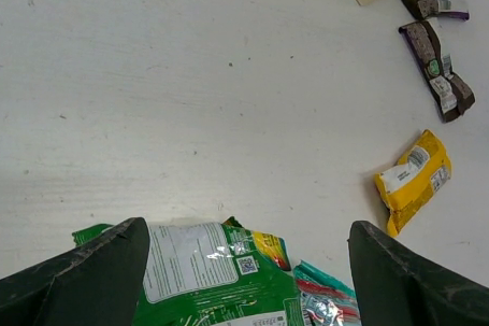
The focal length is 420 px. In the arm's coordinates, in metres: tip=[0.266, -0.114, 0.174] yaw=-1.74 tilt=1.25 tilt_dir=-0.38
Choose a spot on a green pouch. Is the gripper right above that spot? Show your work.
Green pouch: at (211, 317)
Going straight down, the gripper lands at: (122, 267)
Gap right in the picture ≈ 0.040 m
Gap up in the picture ≈ -0.031 m
Picture right, in the arm's axes = (cos(yaw), sin(yaw)) = (cos(-1.74), sin(-1.74)) = (-0.168, -0.986)
Picture up, in the arm's axes = (-sin(yaw), cos(yaw)) = (0.986, -0.168)
Move = gap right × picture right + gap up × picture up = 0.040 × (-0.168, -0.986) + (-0.031) × (0.986, -0.168) = (-0.037, -0.034) m
Target = tip + move = (0.266, -0.114) + (-0.037, -0.034) = (0.229, -0.148) m
Length of the move = √((-0.037)² + (-0.034)²) = 0.050 m
Lined up (within 0.02 m)? 0.050 ≥ 0.02, so no
